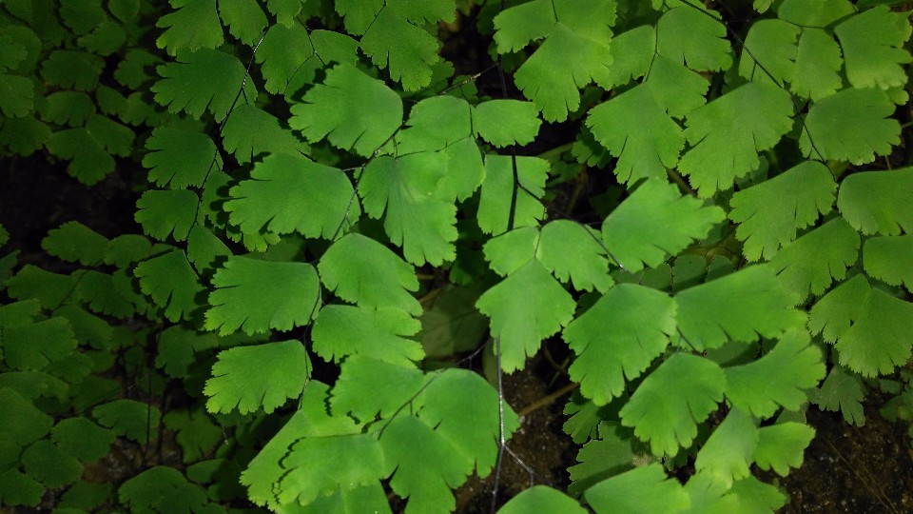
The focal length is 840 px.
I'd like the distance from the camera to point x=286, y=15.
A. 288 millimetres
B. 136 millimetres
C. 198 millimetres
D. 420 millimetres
B

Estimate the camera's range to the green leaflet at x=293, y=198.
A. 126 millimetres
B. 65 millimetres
A

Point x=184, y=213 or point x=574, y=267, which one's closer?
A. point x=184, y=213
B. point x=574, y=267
B

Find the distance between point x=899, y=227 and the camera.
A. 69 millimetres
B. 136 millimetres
B

